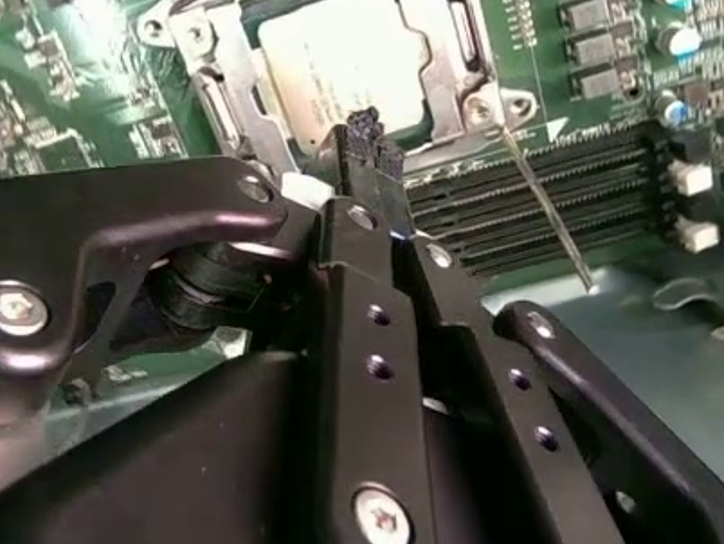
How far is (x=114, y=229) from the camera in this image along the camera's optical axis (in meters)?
0.088

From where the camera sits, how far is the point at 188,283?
0.109m

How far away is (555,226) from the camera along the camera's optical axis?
23.1 cm

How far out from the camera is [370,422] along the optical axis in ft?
0.253

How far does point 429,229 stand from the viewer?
0.231 metres

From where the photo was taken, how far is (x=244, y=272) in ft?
0.367

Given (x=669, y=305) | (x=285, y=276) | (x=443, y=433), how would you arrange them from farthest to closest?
1. (x=669, y=305)
2. (x=285, y=276)
3. (x=443, y=433)

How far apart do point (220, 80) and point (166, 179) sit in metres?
0.104

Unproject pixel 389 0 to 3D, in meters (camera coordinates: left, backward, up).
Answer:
(-0.008, -0.187, 0.073)

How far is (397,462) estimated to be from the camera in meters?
0.074

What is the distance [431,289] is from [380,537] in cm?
5.8

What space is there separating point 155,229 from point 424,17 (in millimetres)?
122

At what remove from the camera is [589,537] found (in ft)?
0.257

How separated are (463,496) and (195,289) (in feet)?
0.164

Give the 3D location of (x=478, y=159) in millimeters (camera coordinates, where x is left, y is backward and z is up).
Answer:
(-35, -222, 35)

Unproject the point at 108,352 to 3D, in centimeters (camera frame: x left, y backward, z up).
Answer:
(3.6, -10.1, -1.1)

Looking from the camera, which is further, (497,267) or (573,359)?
(497,267)

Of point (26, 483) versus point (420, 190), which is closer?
point (26, 483)

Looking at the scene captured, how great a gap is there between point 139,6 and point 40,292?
14.4cm

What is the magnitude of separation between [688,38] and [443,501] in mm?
164

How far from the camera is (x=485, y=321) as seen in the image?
119 mm

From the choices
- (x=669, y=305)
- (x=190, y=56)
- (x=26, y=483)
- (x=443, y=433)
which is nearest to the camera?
(x=26, y=483)

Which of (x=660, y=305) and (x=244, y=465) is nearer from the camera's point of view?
(x=244, y=465)
